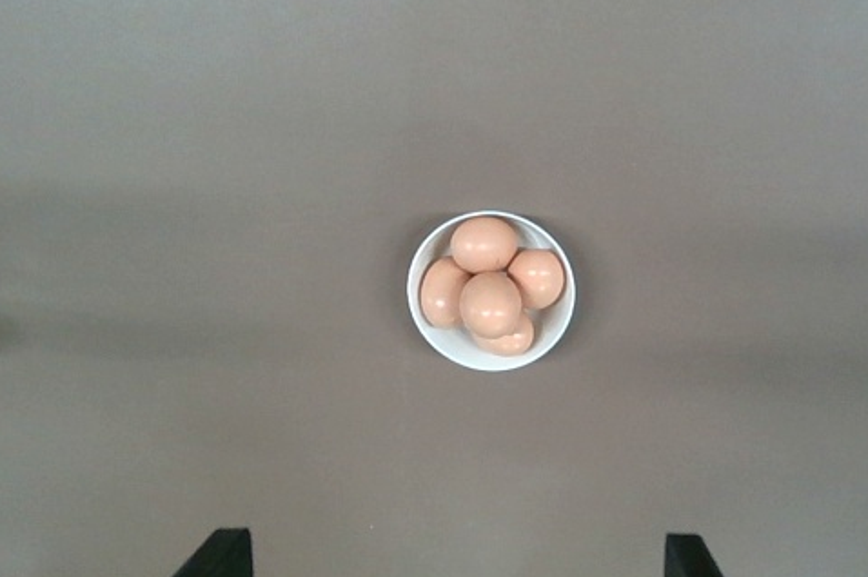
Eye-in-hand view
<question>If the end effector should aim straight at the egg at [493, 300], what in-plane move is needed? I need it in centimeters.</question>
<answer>right: 0.2 centimetres, up: 1.8 centimetres</answer>
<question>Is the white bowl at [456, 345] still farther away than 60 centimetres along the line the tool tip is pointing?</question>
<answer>no</answer>
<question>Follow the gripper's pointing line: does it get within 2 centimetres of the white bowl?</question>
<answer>no</answer>
